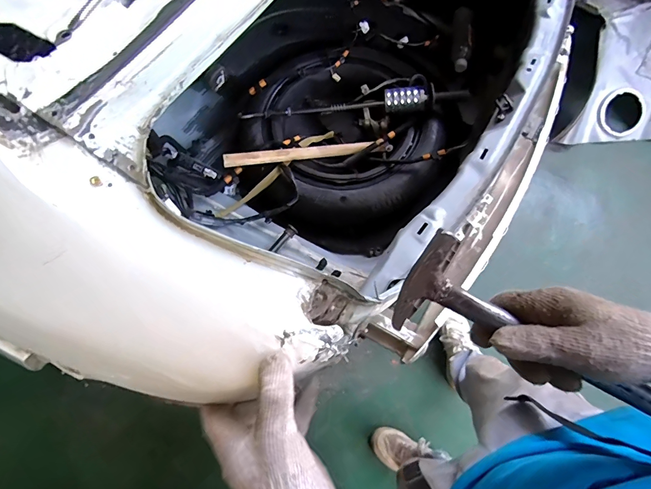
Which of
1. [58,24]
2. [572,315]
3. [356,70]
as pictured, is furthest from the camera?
[356,70]

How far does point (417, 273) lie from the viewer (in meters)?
0.322

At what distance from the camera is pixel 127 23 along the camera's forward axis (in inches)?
14.78

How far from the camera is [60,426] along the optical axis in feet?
3.964

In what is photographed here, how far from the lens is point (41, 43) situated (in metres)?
0.360

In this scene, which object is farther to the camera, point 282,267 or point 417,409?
point 417,409

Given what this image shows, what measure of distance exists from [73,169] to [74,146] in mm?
21

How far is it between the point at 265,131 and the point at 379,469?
1.071 metres

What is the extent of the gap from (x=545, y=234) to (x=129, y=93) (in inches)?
58.63

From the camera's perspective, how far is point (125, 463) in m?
1.202

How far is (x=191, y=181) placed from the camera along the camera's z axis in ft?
2.965

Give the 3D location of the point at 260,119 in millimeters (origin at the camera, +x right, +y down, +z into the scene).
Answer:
(-182, -348, 1031)

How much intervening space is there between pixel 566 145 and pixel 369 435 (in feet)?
4.484

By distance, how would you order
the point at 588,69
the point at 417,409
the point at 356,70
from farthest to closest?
the point at 588,69, the point at 417,409, the point at 356,70

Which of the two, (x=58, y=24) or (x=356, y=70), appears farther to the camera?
(x=356, y=70)

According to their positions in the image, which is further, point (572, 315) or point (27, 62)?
point (27, 62)

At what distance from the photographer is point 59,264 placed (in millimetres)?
325

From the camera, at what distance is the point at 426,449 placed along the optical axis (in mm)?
1100

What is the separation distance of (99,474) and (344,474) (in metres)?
0.789

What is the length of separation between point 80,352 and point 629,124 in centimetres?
194.5

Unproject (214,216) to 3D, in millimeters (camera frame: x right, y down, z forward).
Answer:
(-274, -69, 912)

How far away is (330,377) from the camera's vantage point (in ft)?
4.163

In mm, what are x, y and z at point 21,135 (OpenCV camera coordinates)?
(-273, -98, 332)
